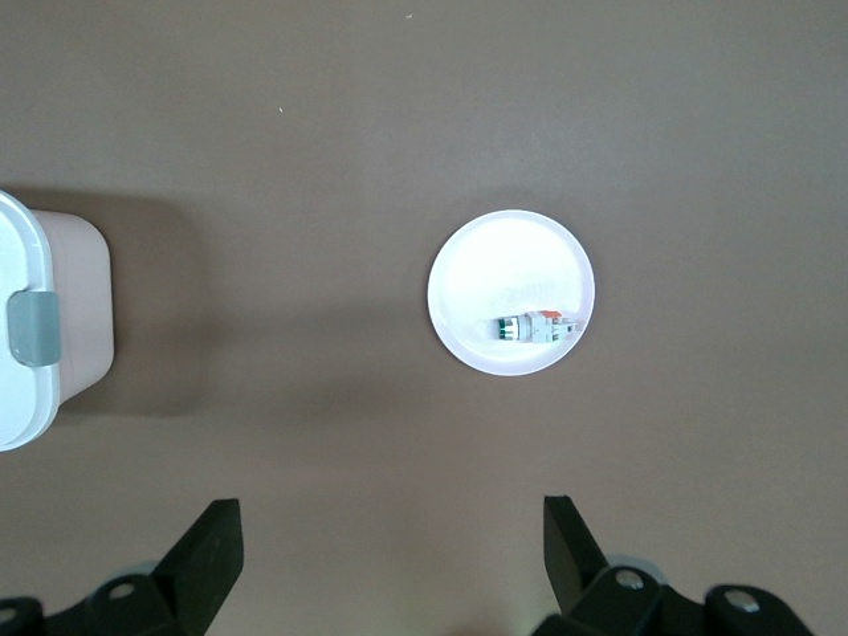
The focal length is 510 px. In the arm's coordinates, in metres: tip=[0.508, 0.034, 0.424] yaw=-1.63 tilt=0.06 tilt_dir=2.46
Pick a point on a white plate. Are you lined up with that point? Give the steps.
White plate: at (510, 264)
Going straight down, the gripper lands at: (426, 311)
Offset right in the picture: about 0.095 m
Offset up in the picture: about 0.053 m
Picture right, in the arm's axes = (cos(yaw), sin(yaw)) = (cos(-1.63), sin(-1.63)) = (-0.059, -0.998)
Picture up, in the arm's axes = (-sin(yaw), cos(yaw)) = (0.998, -0.059)
Move = offset right * picture right + offset up * picture up = 0.095 * (-0.059, -0.998) + 0.053 * (0.998, -0.059) = (0.047, -0.098) m
Goal = tip + move = (0.508, 0.034) + (0.047, -0.098) = (0.555, -0.064) m
Length of the move = sqrt(0.047^2 + (-0.098)^2) = 0.109 m
Lined up (within 0.02 m)? 0.109 >= 0.02, so no
